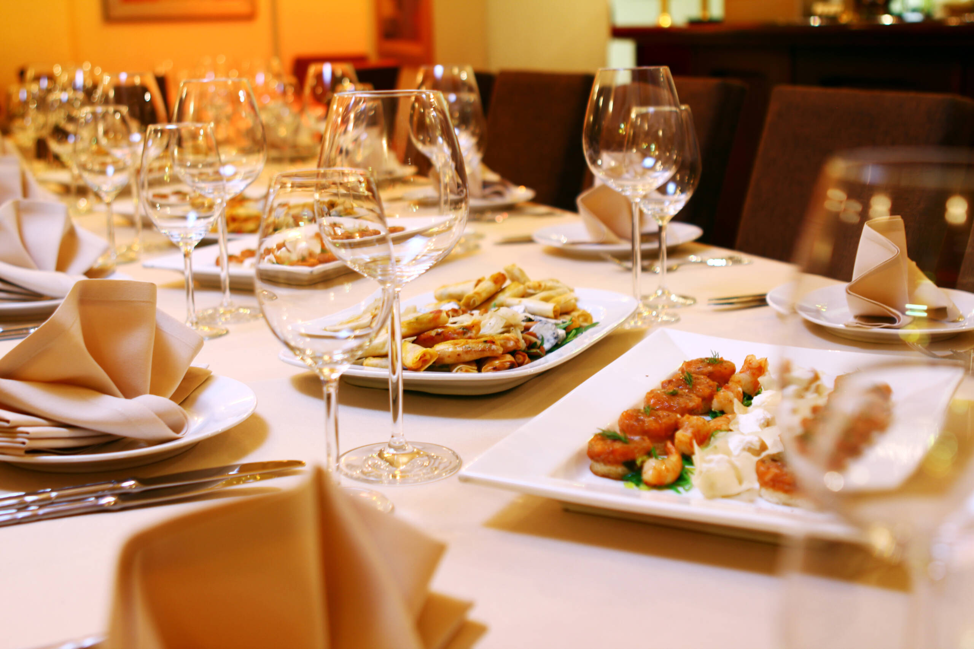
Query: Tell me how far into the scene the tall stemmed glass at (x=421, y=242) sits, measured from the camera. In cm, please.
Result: 86.1
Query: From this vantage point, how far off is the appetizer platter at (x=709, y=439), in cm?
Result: 80.6
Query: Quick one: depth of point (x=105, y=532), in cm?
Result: 76.4
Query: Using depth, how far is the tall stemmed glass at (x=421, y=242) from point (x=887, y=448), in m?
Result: 0.382
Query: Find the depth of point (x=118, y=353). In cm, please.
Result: 88.0
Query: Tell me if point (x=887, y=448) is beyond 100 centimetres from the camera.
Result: No.
